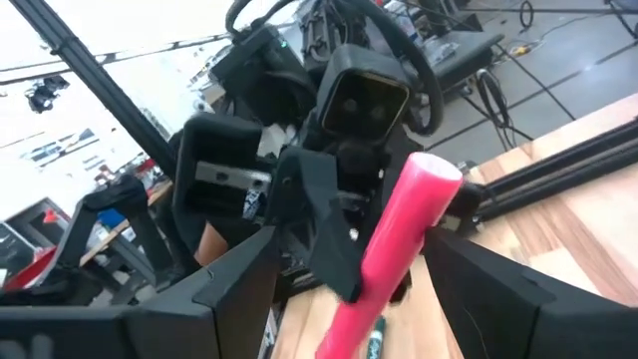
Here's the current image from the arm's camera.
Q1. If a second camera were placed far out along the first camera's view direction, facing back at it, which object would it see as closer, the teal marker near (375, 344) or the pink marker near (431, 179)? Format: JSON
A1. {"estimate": "the teal marker"}

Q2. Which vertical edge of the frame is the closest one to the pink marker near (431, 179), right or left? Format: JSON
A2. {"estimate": "right"}

